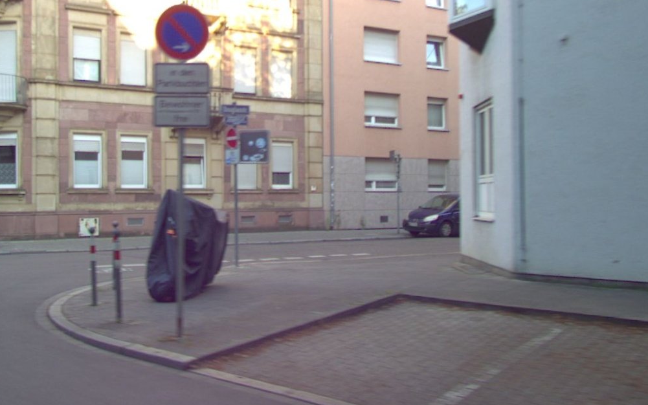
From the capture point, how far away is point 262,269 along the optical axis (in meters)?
13.0

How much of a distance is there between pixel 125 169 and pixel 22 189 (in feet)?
11.9

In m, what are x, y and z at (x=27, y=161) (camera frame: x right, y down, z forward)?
(-9.62, -1.29, 19.88)

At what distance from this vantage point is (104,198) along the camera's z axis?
2142 centimetres

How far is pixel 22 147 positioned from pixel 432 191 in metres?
18.0

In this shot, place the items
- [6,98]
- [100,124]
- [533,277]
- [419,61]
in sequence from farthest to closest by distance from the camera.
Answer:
[419,61]
[100,124]
[6,98]
[533,277]

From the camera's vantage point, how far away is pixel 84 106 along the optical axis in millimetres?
20999

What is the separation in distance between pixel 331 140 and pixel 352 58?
3.54 meters

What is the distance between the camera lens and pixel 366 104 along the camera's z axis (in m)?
28.2

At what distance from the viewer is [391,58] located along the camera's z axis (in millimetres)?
29020

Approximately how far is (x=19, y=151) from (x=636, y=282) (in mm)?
17460

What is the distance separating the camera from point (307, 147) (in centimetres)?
2617

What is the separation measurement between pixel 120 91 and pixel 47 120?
9.11 ft

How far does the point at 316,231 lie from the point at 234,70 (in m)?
7.02

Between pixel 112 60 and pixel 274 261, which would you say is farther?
pixel 112 60

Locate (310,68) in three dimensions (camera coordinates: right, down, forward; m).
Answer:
(-0.56, -5.27, 26.20)

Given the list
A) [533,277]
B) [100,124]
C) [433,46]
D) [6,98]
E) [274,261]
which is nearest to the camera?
[533,277]

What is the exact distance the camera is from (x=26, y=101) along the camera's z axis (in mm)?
19860

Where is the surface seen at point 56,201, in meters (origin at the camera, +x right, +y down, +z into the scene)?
(-8.83, -0.01, 20.37)

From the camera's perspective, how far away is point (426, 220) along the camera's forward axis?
82.7 ft

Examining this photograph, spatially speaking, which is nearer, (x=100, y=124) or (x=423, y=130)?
(x=100, y=124)

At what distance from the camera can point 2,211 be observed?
19545 millimetres

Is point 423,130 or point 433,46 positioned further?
point 433,46
